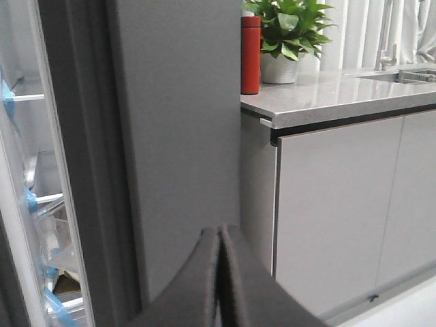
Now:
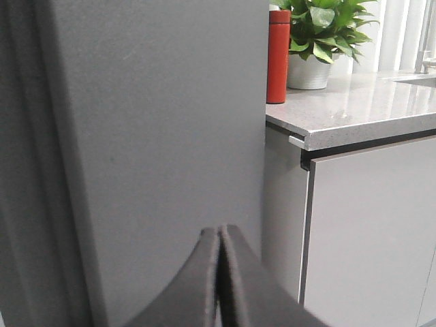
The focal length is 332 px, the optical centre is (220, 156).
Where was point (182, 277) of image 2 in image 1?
on the gripper
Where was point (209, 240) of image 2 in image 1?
on the gripper
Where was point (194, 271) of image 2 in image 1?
on the gripper
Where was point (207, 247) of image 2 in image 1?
on the gripper
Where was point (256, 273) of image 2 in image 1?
on the gripper
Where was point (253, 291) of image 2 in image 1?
on the gripper
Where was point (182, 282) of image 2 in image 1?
on the gripper
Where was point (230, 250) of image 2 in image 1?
on the gripper
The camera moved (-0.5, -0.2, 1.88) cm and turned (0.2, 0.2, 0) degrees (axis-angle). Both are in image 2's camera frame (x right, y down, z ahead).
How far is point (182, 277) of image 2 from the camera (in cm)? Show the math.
Same point in image 1: it moves with the camera, so can't triangulate
Depth ≈ 8.1 cm
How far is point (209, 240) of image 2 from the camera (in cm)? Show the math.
Same point in image 1: it moves with the camera, so can't triangulate
Depth ≈ 10.1 cm
